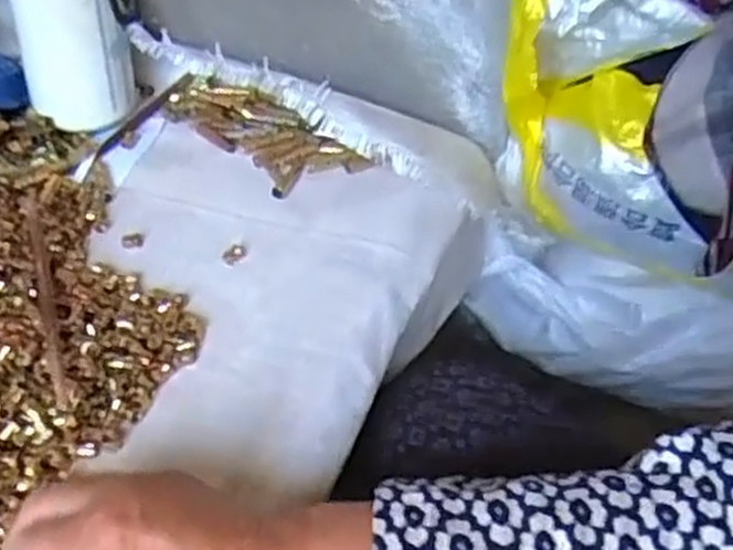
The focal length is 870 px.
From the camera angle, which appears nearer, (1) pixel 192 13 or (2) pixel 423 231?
(2) pixel 423 231

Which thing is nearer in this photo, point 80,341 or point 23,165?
point 80,341

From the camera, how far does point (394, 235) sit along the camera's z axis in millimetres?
540

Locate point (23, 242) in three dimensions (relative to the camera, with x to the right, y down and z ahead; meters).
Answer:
(-0.208, -0.020, 0.527)

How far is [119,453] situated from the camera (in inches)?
17.64

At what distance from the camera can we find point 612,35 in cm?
54.1

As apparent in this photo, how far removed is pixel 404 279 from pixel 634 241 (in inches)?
6.69

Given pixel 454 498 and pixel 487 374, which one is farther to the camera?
pixel 487 374

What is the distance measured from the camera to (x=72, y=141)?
2.009ft

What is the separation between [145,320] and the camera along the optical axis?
1.626ft

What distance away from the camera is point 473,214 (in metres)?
0.562

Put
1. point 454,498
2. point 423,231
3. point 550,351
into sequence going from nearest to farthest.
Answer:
point 454,498 < point 423,231 < point 550,351

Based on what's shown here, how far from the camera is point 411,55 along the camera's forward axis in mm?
599

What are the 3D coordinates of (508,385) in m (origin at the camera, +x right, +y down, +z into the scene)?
(0.079, 0.061, 0.486)

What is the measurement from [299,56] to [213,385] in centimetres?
26.3

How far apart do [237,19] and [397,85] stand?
0.394 feet

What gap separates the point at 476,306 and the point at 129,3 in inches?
13.33

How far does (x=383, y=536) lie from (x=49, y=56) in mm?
415

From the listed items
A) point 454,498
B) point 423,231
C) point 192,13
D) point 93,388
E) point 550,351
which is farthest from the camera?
point 550,351

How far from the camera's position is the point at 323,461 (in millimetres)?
441

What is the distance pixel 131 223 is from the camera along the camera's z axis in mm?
566

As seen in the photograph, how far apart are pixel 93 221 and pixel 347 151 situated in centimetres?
17.4

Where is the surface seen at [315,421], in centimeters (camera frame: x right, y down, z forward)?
(-2.7, 7.6, 45.2)
